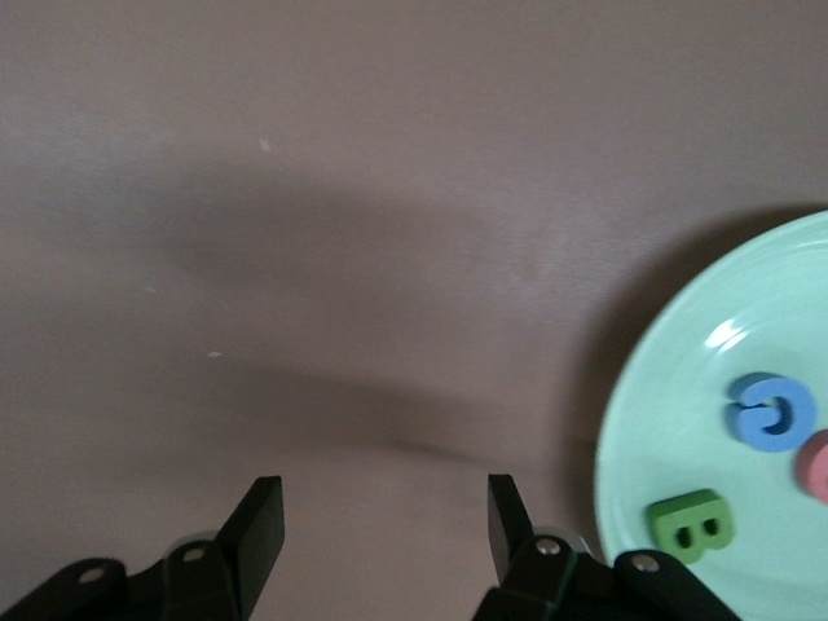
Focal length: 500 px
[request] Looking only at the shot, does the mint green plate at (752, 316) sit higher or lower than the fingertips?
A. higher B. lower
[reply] A
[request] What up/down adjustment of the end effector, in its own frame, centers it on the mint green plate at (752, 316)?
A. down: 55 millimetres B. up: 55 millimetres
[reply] B
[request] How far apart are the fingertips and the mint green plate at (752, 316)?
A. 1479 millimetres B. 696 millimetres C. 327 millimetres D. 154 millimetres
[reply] D
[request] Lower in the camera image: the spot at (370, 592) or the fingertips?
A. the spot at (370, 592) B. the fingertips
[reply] A
